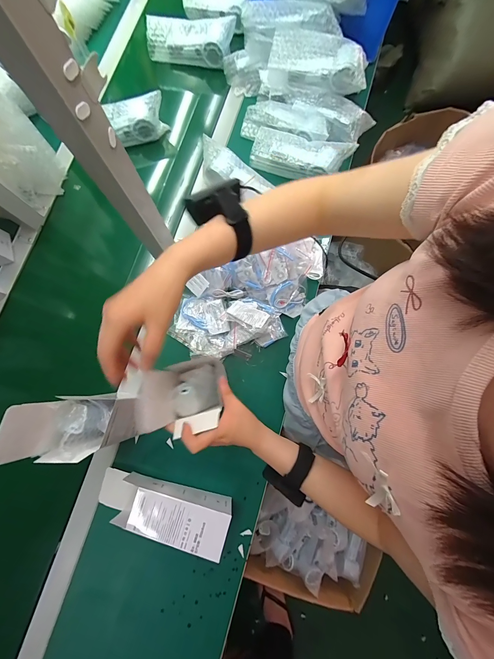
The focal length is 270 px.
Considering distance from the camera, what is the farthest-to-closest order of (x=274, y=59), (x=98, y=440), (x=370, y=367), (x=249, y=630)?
1. (x=249, y=630)
2. (x=274, y=59)
3. (x=98, y=440)
4. (x=370, y=367)

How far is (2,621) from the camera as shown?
821 mm

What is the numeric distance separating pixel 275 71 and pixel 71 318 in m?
0.85

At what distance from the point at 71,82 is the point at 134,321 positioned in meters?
0.20

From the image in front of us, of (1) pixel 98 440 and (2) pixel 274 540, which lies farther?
(2) pixel 274 540

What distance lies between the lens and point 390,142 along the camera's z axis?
3.583ft

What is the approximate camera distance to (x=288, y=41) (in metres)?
0.56

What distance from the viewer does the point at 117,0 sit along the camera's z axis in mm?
714

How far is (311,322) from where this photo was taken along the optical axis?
449 millimetres

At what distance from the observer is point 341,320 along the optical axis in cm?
34.6

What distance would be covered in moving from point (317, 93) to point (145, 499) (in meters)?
0.88

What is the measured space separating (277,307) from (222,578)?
51.7 centimetres

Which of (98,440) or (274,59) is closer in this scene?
(98,440)

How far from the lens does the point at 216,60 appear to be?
0.67 m

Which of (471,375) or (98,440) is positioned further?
(98,440)

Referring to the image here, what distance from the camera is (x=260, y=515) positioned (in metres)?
0.92

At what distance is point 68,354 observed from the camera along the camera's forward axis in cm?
82.6

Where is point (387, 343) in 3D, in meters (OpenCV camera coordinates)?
(0.116, 0.011, 0.222)

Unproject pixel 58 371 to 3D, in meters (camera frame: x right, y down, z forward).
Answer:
(-0.567, 0.128, 0.800)

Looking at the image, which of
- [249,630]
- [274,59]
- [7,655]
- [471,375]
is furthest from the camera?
[249,630]

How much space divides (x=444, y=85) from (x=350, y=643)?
2747mm

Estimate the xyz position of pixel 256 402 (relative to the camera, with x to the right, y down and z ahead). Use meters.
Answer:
(0.019, 0.149, 0.543)

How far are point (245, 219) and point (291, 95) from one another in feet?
1.76
